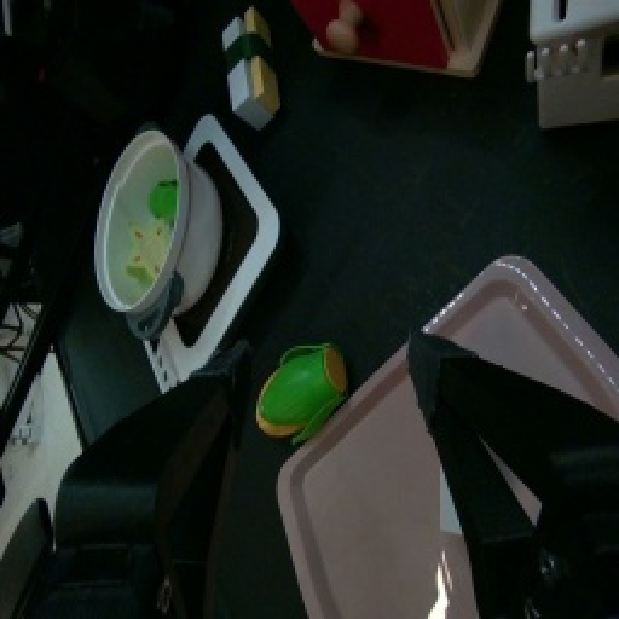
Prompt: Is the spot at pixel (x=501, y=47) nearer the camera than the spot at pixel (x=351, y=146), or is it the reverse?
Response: The spot at pixel (x=501, y=47) is in front.

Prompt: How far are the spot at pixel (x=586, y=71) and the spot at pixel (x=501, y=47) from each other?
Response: The distance is about 7.7 cm.

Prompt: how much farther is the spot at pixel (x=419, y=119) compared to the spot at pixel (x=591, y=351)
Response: Around 8.3 cm, I think.

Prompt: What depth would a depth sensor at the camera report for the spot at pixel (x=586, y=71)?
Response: Depth: 18.1 cm.

